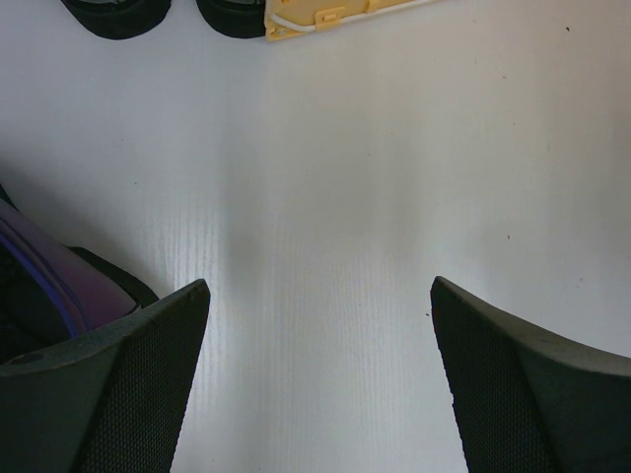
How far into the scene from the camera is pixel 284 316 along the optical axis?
0.299 m

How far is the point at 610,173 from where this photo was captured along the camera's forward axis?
352 mm

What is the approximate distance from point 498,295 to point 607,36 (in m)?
0.259

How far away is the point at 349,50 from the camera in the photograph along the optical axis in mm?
307

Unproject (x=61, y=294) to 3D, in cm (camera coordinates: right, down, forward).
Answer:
(-12.4, 2.7, 18.3)

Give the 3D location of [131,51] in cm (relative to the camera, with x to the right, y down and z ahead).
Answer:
(-13.8, -13.6, 27.8)

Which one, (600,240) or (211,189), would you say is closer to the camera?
(211,189)

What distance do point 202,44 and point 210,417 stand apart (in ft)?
0.919

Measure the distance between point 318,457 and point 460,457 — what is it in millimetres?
124

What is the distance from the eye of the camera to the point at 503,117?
1.088 feet

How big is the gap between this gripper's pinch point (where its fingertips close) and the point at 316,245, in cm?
15.4

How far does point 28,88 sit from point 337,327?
282mm

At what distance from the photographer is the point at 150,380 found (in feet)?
0.323

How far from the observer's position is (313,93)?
0.302 metres

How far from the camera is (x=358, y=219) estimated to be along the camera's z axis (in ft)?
1.013

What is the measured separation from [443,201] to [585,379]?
10.76 inches

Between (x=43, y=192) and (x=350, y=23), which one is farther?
(x=350, y=23)

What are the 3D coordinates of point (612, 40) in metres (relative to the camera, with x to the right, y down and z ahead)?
(0.268, -0.181, 0.351)

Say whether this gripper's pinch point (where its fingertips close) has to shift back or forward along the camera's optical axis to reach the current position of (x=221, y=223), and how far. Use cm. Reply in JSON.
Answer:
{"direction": "forward", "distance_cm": 14.1}

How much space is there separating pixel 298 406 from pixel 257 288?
9.8cm

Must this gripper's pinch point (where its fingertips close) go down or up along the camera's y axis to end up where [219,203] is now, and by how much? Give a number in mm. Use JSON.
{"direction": "up", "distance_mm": 45}

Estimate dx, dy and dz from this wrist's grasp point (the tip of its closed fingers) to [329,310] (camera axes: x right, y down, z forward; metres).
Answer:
(0.009, 0.039, 0.156)

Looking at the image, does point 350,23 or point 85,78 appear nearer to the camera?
point 85,78

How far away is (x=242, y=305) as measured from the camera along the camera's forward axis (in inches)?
11.53

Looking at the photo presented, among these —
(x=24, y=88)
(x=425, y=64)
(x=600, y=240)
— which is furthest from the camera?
(x=600, y=240)

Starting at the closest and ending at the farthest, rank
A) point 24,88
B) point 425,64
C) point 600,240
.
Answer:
point 24,88 → point 425,64 → point 600,240

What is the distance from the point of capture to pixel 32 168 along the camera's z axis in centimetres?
26.7
